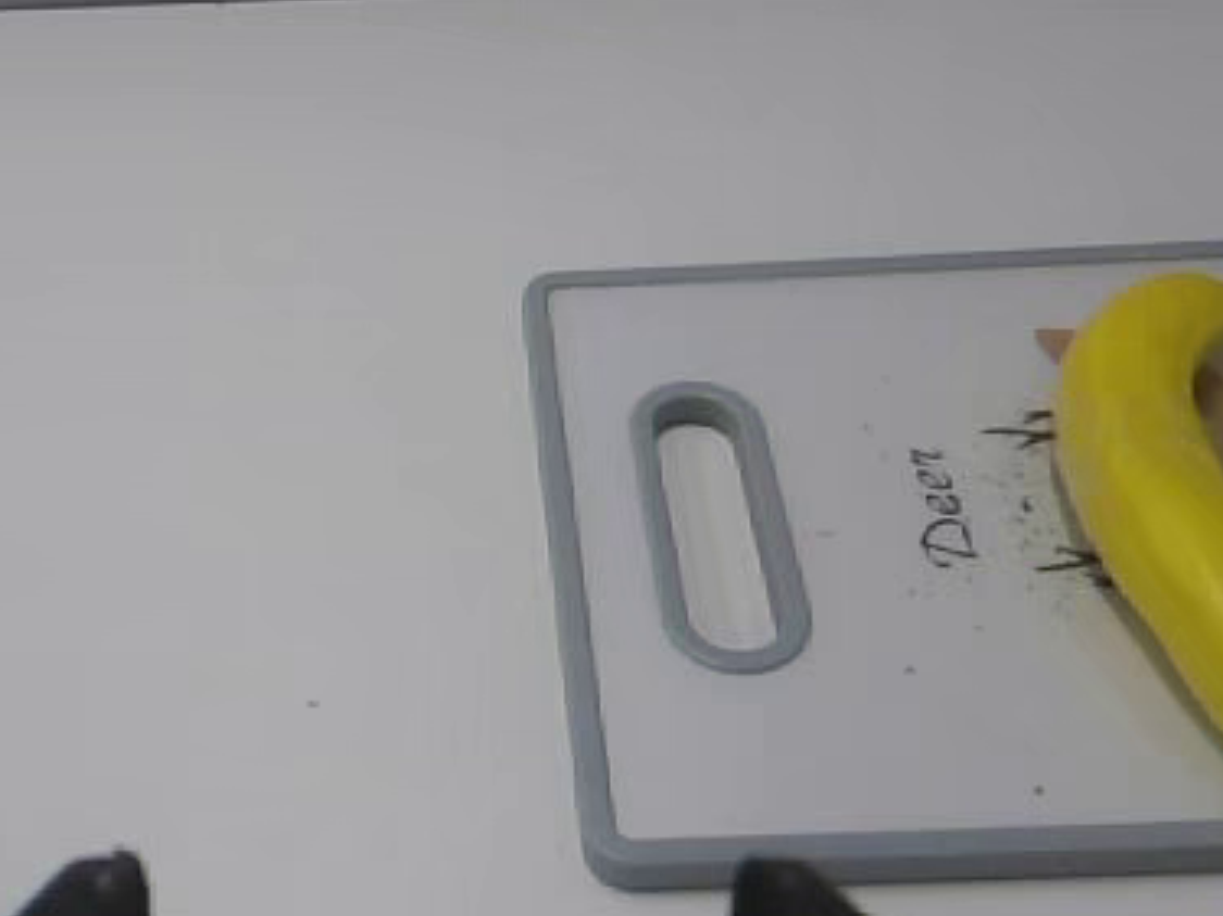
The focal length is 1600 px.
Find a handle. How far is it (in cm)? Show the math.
Position in the image: (670, 405)
Opposite edges: (650, 542), (784, 515)
Size in the image = sqrt((784 - 650)^2 + (542 - 515)^2) = 137 px
Physical size: about 4.0 cm
Depth = focal length * physical size / size in the image = 1600 * 4.0 / 137 = 46.7 cm
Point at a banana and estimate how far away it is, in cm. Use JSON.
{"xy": [1192, 559], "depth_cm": 40.9}
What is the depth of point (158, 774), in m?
0.41
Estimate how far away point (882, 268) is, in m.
0.54
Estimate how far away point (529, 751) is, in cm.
41.6
